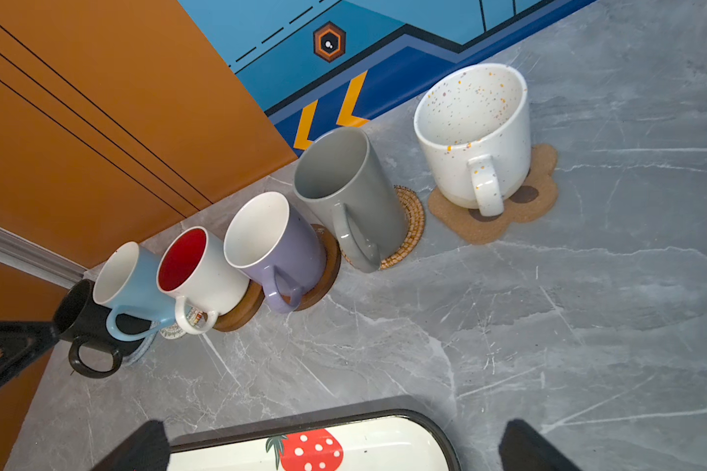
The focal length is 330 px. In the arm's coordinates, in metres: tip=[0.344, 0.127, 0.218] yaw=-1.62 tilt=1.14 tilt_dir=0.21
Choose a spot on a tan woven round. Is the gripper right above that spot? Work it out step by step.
Tan woven round: pixel (415, 223)
Going straight down, the gripper lands at: (473, 470)
Offset right in the picture ≈ -0.010 m
Offset up in the picture ≈ 0.218 m
Picture right, in the arm's axes = (cos(yaw), sin(yaw)) = (cos(-1.62), sin(-1.62)) = (-0.049, -0.999)
Picture up, in the arm's axes = (-sin(yaw), cos(yaw)) = (0.999, -0.049)
Move = offset right × picture right + offset up × picture up = -0.010 × (-0.049, -0.999) + 0.218 × (0.999, -0.049) = (0.218, -0.001) m
Target = tip + move = (0.344, 0.127) + (0.218, -0.001) = (0.562, 0.126) m
Length of the move = √(0.218² + (-0.001)²) = 0.218 m
Lined up (within 0.02 m)? 0.218 ≥ 0.02, so no
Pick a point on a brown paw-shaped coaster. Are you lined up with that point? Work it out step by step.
Brown paw-shaped coaster: pixel (537, 192)
Going straight down, the gripper lands at: (473, 470)
Offset right in the picture ≈ 0.107 m
Offset up in the picture ≈ 0.204 m
Picture right, in the arm's axes = (cos(yaw), sin(yaw)) = (cos(-1.62), sin(-1.62)) = (-0.049, -0.999)
Picture up, in the arm's axes = (-sin(yaw), cos(yaw)) = (0.999, -0.049)
Move = offset right × picture right + offset up × picture up = 0.107 × (-0.049, -0.999) + 0.204 × (0.999, -0.049) = (0.199, -0.117) m
Target = tip + move = (0.344, 0.127) + (0.199, -0.117) = (0.543, 0.010) m
Length of the move = √(0.199² + (-0.117)²) = 0.231 m
Lined up (within 0.02 m)? 0.231 ≥ 0.02, so no
